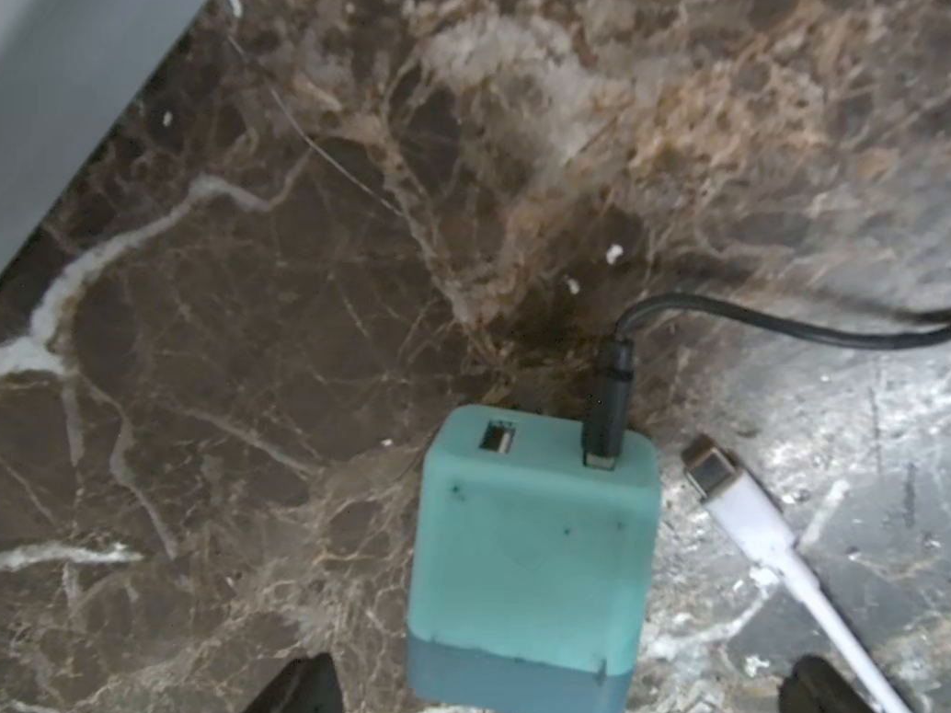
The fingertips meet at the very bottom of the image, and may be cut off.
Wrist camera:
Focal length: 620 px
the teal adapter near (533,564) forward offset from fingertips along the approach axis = 1.4 centimetres.
